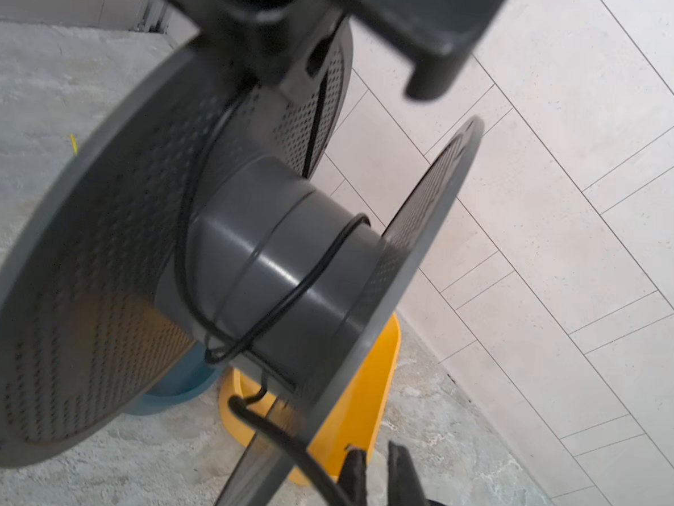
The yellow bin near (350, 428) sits 37.0 cm from the gripper's fingertips.
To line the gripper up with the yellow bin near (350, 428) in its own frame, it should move 2.7 cm to the left and 27.7 cm down.
